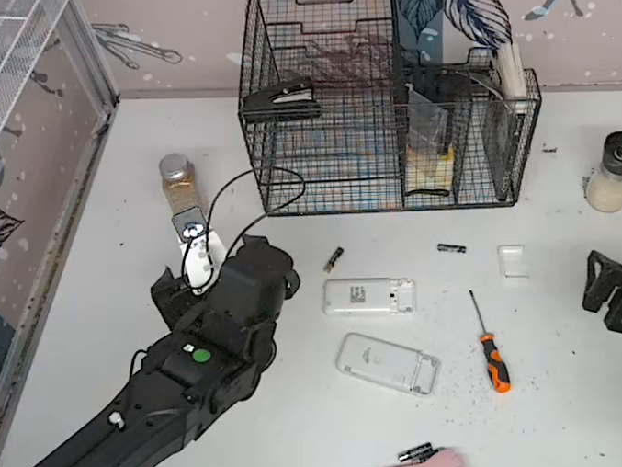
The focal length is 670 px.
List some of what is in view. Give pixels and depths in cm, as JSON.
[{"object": "black gold battery in remote", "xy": [420, 453], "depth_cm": 82.4}, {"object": "black wire basket", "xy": [325, 112], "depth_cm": 89.0}, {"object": "black stapler in basket", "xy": [283, 102], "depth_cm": 90.2}]
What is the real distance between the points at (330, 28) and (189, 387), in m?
0.739
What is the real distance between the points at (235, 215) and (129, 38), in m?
0.394
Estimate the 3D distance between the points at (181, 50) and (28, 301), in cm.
48.5
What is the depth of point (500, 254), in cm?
101.3
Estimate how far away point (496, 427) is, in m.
0.852
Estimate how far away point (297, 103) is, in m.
0.918
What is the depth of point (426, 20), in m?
1.174
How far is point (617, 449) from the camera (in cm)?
84.1
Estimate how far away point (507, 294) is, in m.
0.970
